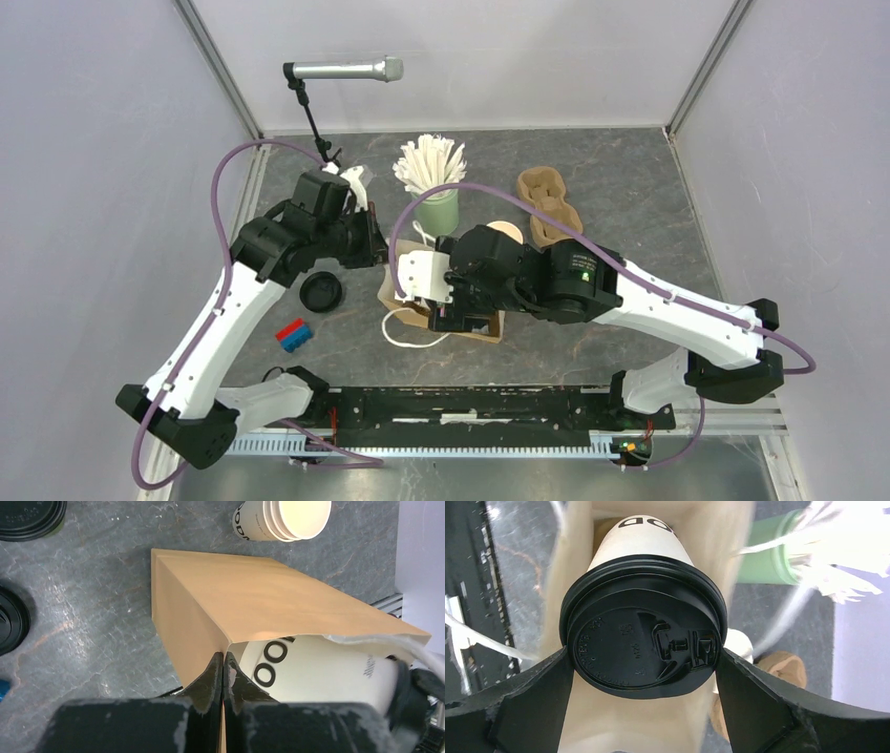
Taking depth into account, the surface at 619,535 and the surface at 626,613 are three inches apart.
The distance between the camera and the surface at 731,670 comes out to five inches.
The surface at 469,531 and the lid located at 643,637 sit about fourteen inches from each other.
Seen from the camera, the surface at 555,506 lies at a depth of fifteen inches.
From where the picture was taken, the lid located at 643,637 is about five inches away.
